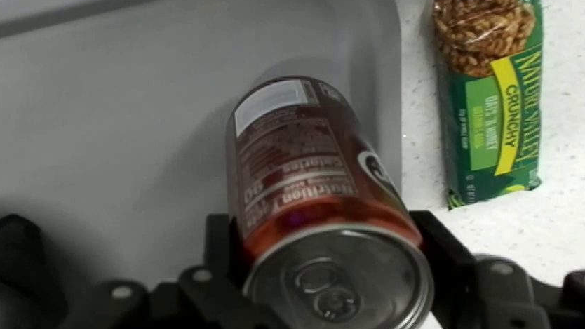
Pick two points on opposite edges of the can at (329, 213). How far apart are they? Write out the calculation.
True size ≈ 5.0 cm
Edge pixels: (244, 260), (391, 181)
Size in the image = √((391 - 244)² + (260 - 181)²) = 167 px
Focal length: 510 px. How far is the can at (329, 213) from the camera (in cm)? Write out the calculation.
Distance = focal length · true size / size in the image = 510 · 5.0 / 167 = 15.3 cm
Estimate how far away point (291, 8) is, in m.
0.227
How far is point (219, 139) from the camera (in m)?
0.263
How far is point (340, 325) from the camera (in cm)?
15.0
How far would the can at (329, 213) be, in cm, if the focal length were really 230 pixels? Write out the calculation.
Distance = focal length · true size / size in the image = 230 · 5.0 / 167 = 6.9 cm
